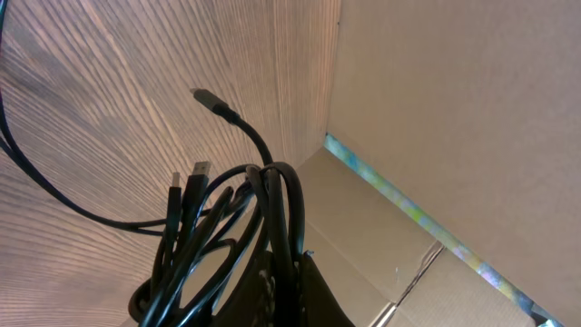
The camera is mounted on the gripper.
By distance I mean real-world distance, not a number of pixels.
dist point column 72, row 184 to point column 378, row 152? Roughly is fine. 0.64 meters
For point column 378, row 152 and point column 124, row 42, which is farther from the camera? point column 378, row 152
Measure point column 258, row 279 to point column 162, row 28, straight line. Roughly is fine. 0.33 meters
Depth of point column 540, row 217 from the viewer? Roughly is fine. 0.51 meters
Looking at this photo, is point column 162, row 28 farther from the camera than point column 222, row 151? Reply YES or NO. NO
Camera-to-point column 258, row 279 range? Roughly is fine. 0.07 meters
